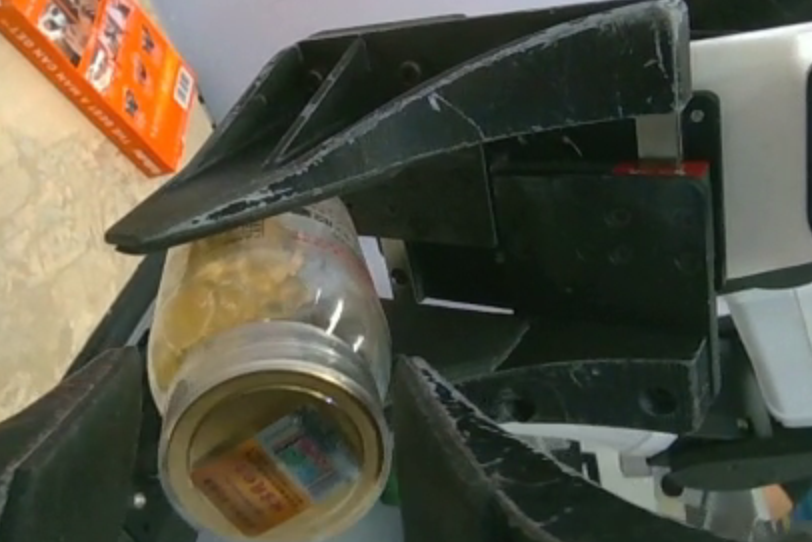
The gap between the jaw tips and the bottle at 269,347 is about 0.018 metres.
